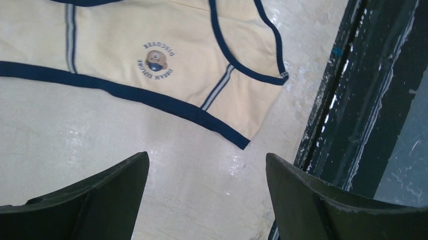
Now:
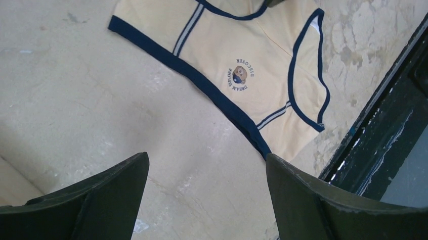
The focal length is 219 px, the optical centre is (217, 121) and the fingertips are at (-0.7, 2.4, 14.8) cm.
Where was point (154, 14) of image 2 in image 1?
[32, 39]
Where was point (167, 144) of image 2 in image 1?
[113, 157]
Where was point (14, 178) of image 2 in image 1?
out of view
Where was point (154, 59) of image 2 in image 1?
[56, 83]
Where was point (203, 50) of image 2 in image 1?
[95, 55]
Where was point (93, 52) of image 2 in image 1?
out of view
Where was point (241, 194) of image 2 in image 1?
[215, 177]
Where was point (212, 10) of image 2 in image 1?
[84, 4]
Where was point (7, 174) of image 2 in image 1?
out of view
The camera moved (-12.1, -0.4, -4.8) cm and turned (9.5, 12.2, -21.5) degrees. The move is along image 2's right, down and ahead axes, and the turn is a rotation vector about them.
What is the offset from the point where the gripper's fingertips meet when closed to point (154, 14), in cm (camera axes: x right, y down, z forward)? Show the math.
Match in image 1: (32, 39)
Lens distortion: small
With the camera's turn undone = (32, 39) rotated by (-9.5, -12.2, 21.5) degrees = (2, -13)
Shift in x = 2 - 154 = -152 px
Pixels from centre = 2 - 217 = -215 px
Depth = (focal length × move right - pixels from centre × move ahead) / shift = (219 × (-12.1) - (-215) × (-4.8)) / (-152) = (-2649.9 - 1032) / (-152) = -3681.9 / (-152) = 24.2 cm
Right of the camera = (x - centre x) × depth / focal length = (154 - 217) × 24.2 / 219 = -7.0 cm
Down from the camera = (y - centre y) × depth / focal length = (14 - 121) × 24.2 / 219 = -11.8 cm
From the fingertips = (right, down, depth) - fingertips = (-7.0, -11.8, 24.2) - (-0.7, 2.4, 14.8) = (-6.3, -14.2, 9.4) cm
Between the fingers? no
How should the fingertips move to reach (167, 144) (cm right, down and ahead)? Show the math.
Match in image 1: (113, 157)
Lens distortion: small
With the camera's turn undone = (113, 157) rotated by (-9.5, -12.2, 21.5) degrees = (30, 145)
Shift in x = 30 - 167 = -137 px
Pixels from centre = 30 - 217 = -187 px
Depth = (focal length × move right - pixels from centre × move ahead) / shift = (219 × (-12.1) - (-187) × (-4.8)) / (-137) = (-2649.9 - 897.6) / (-137) = -3547.5 / (-137) = 25.9 cm
Right of the camera = (x - centre x) × depth / focal length = (167 - 217) × 25.9 / 219 = -5.9 cm
Down from the camera = (y - centre y) × depth / focal length = (144 - 121) × 25.9 / 219 = 2.7 cm
From the fingertips = (right, down, depth) - fingertips = (-5.9, 2.7, 25.9) - (-0.7, 2.4, 14.8) = (-5.2, 0.3, 11.1) cm
Between the fingers? no
